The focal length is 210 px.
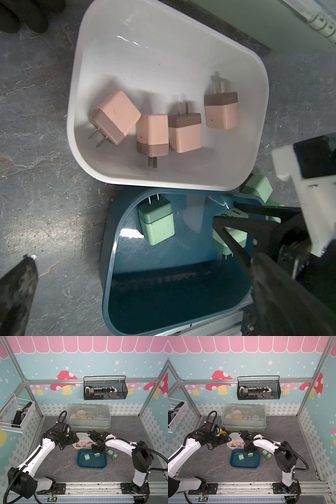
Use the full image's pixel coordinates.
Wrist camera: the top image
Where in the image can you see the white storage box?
[74, 103]

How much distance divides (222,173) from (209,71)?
0.138 meters

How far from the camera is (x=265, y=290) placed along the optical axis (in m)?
0.090

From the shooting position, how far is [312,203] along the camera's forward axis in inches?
8.00

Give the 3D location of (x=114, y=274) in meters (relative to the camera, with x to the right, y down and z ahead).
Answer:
(-0.074, 0.134, 0.284)

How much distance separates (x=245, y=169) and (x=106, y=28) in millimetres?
235

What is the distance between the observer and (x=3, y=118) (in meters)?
0.188

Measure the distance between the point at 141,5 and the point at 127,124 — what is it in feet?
0.349

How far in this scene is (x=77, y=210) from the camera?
24.5cm

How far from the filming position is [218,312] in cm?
30.8

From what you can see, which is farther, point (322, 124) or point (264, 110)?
point (322, 124)

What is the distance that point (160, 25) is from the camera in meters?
0.211

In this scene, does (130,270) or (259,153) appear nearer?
(130,270)

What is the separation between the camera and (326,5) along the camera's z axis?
227 mm

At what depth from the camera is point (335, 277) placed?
19.6cm

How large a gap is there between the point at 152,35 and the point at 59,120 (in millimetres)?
137

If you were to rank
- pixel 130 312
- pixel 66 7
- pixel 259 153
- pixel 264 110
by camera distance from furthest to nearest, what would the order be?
pixel 259 153 > pixel 264 110 > pixel 130 312 > pixel 66 7

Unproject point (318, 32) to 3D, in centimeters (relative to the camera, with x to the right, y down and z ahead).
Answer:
(17.8, -15.3, 27.2)
